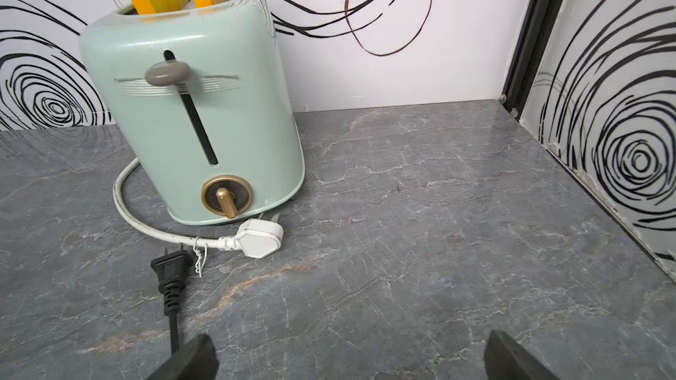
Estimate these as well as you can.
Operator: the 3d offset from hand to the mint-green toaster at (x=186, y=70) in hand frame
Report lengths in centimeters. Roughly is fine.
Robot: left: 10, then up: 7, then forward: 11
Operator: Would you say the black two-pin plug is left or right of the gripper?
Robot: left
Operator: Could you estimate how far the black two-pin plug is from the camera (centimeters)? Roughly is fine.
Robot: 23
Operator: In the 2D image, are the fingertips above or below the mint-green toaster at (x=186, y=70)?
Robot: below
